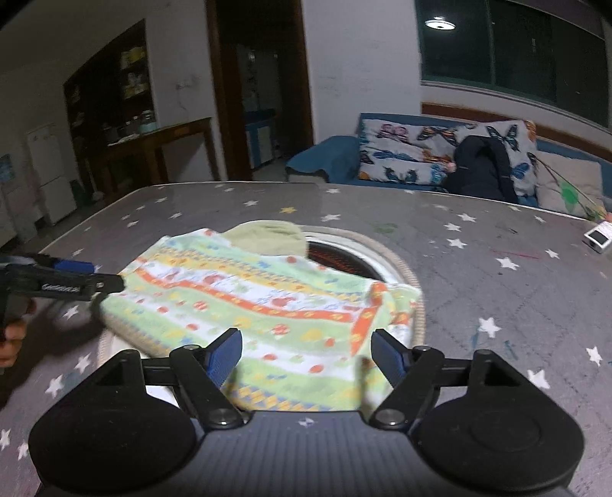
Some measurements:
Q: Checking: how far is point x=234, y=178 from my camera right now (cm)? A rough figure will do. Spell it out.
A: two hundred thirty-seven centimetres
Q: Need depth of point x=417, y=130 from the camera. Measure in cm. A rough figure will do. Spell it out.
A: one hundred thirty-nine centimetres
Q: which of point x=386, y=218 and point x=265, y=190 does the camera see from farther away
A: point x=265, y=190
